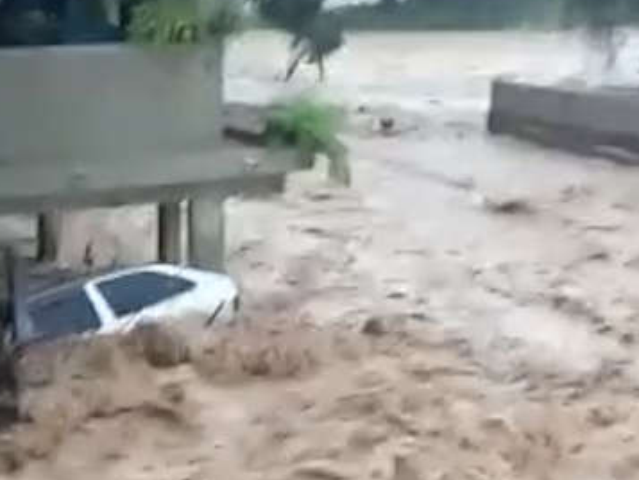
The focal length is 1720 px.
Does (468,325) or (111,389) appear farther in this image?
(468,325)

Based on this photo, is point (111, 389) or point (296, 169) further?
point (296, 169)

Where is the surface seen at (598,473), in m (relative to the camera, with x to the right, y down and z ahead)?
(1.61, 1.35, 10.00)

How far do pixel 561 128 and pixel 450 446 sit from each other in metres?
16.4

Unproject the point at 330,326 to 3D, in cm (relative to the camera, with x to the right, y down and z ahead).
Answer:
(8, 68, 1346)

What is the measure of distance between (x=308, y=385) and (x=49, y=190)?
86.8 inches

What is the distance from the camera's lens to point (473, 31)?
3863 centimetres

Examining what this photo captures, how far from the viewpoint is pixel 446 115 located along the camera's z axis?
1175 inches

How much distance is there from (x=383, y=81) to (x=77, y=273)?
20260mm

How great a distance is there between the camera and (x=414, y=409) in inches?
439

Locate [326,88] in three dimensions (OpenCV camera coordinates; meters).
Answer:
(0.12, -2.84, 32.47)

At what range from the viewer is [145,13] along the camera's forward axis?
40.2 feet

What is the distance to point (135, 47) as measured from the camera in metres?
12.2

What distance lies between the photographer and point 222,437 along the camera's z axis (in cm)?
1054

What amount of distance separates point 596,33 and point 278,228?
33.6ft

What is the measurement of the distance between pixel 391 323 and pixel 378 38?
2375cm

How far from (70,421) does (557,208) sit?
1105 cm

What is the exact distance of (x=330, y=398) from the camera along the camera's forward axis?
11.3 meters

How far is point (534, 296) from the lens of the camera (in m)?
15.5

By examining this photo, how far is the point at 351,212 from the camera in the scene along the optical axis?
66.3 ft
